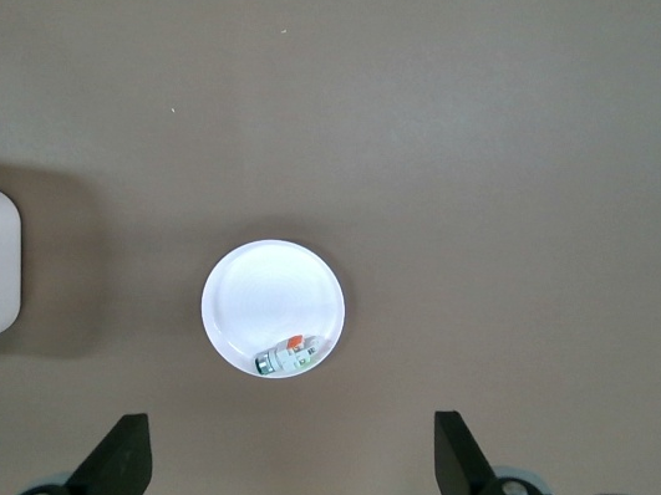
What distance is point (543, 332) from the camera at?
0.627 m.

What's the depth to the pink plate @ (265, 292)?
0.624 m.

Verify: point (459, 1) has smaller depth from the camera than point (158, 361).
Yes.

I'd like the distance from the camera to point (66, 336).
0.648 m.

Let me know the depth of point (447, 36).
0.569 m.

So how far away from us is point (265, 304) in this picture?
0.627 m.

